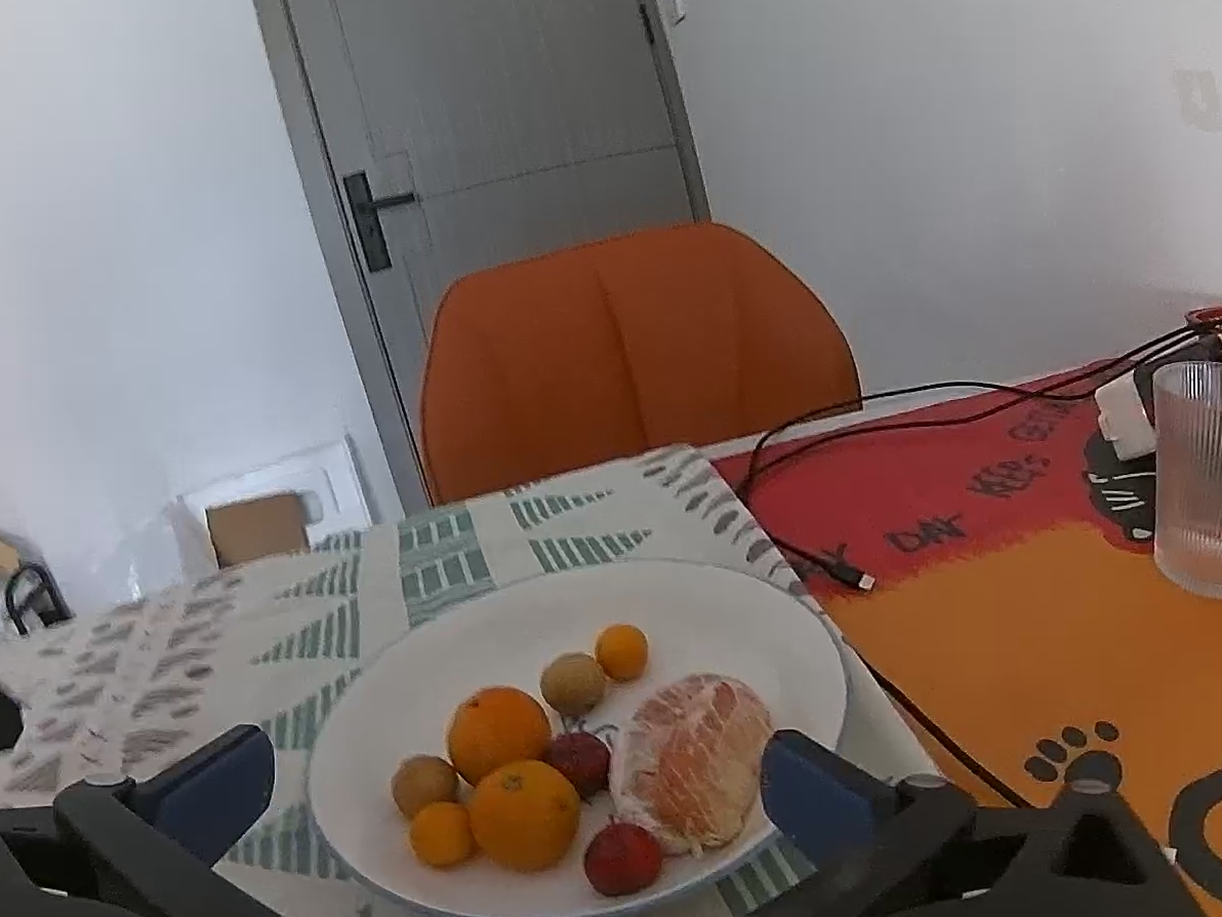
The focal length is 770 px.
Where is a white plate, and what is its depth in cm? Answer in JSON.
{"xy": [709, 620], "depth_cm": 32.4}
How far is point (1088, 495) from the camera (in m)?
0.371
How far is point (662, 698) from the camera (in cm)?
28.7
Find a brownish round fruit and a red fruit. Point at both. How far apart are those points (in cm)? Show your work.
Brownish round fruit: at (425, 782), depth ≈ 27.5 cm
Red fruit: at (624, 856), depth ≈ 22.4 cm
Difference in the image plane ≈ 6.8 cm
Depth difference = 27.5 − 22.4 = 5.1 cm
Distance = √(difference in the image plane² + depth difference²) = √(6.8² + 5.1²) = 8.5 cm
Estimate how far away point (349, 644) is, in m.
0.433
